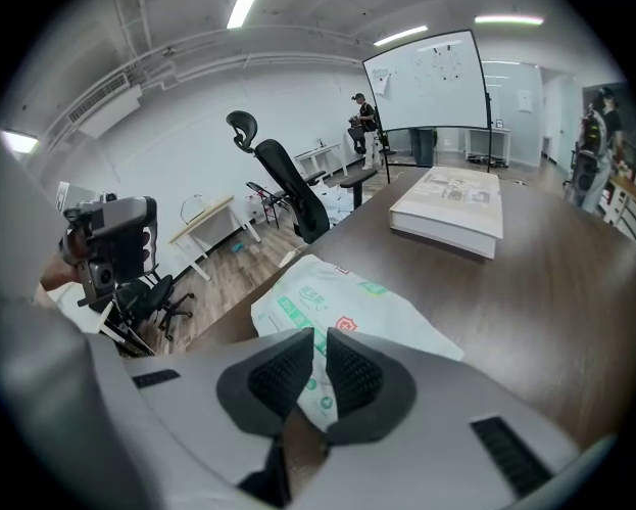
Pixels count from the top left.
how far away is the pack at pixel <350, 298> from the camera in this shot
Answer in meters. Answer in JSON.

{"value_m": 0.131}

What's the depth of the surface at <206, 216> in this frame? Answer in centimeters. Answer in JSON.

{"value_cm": 162.4}

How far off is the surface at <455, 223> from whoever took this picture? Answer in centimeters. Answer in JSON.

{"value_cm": 16.2}

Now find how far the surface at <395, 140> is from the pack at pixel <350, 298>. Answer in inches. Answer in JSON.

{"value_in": 211.0}

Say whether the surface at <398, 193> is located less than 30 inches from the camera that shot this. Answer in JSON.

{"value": true}

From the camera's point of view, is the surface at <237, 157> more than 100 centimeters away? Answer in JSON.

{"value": true}

